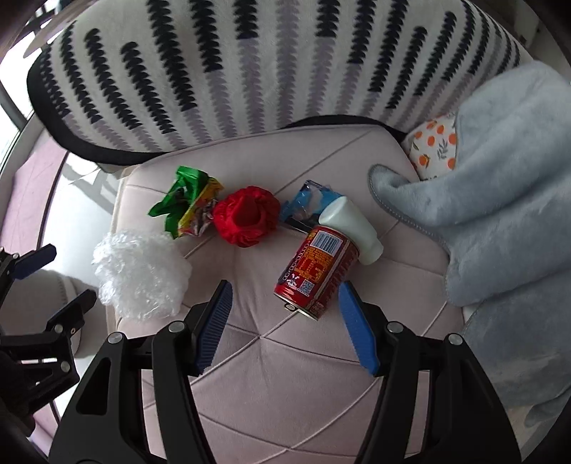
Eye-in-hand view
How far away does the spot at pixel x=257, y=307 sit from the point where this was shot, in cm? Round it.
approx. 26 centimeters

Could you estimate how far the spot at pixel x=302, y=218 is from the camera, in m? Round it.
approx. 0.30 meters

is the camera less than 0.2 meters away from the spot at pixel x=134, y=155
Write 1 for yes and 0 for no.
0

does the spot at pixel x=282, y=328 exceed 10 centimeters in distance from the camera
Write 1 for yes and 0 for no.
1

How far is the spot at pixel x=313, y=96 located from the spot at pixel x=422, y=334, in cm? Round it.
approx. 38 centimeters

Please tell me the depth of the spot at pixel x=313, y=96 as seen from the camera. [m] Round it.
approx. 0.29 meters

